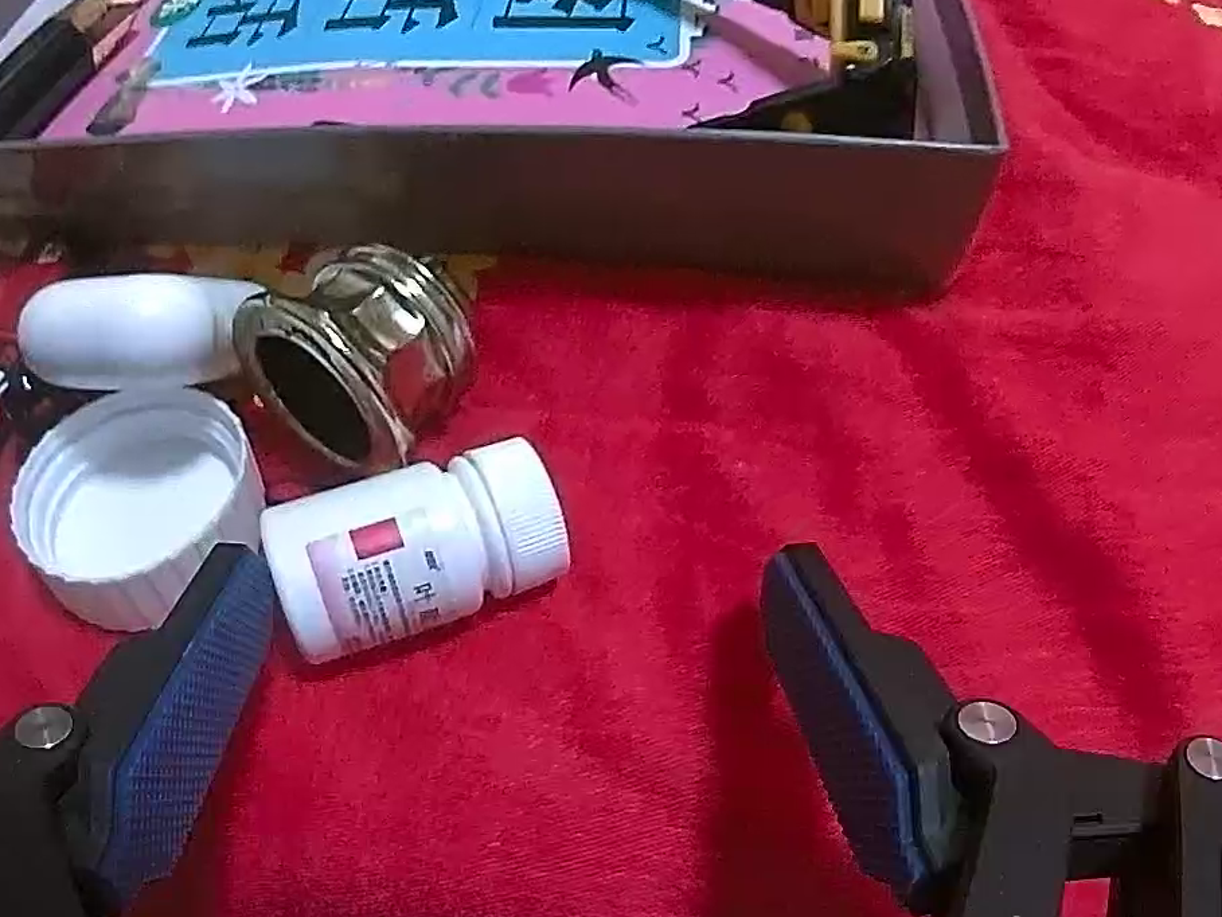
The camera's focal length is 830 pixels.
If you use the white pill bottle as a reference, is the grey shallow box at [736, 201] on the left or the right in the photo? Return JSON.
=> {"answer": "right"}
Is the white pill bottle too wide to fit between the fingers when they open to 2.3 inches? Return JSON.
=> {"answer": false}
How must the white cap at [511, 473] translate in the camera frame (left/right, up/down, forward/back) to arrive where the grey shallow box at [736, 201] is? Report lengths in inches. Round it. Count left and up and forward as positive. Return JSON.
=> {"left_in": -2, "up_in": 2, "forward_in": 1}
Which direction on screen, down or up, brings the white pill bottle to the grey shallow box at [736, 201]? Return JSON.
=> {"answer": "up"}
